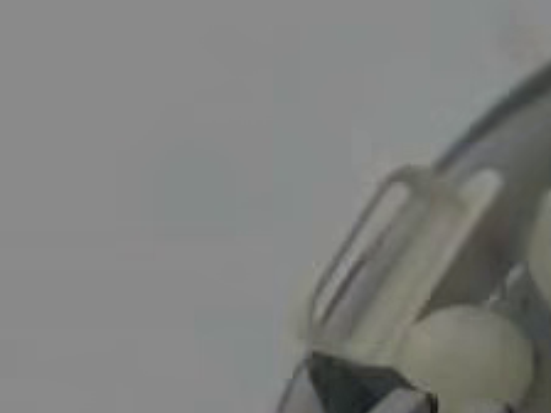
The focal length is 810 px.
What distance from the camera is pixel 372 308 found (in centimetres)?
47.9

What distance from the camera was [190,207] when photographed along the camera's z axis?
65.2cm

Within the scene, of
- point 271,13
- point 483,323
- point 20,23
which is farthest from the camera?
point 271,13

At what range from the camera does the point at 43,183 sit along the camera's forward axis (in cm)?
62.2

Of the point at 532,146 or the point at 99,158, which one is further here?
the point at 99,158

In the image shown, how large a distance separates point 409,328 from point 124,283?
25.2 cm

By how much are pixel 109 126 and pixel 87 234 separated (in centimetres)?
9.0

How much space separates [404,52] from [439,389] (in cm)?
34.4

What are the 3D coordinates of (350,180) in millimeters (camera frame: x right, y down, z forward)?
(58, -22, 688)

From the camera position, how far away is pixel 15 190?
24.23 inches

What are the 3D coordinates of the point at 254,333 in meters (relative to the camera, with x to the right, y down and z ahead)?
(-0.019, 0.099, 0.653)

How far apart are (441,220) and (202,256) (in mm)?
231

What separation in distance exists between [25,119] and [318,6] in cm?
25.9

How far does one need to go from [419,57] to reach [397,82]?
29mm

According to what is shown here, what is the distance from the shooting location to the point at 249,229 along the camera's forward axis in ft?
2.17

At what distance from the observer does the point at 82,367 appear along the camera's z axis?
612mm

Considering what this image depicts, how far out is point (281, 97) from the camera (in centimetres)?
68.2

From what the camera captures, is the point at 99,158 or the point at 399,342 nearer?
the point at 399,342

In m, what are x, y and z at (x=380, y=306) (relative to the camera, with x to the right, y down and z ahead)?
(0.056, 0.055, 0.479)

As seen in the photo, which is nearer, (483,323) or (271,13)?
(483,323)

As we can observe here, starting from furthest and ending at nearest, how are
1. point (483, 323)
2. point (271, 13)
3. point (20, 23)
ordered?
point (271, 13) > point (20, 23) > point (483, 323)

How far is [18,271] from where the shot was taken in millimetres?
608

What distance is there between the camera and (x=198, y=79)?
666mm
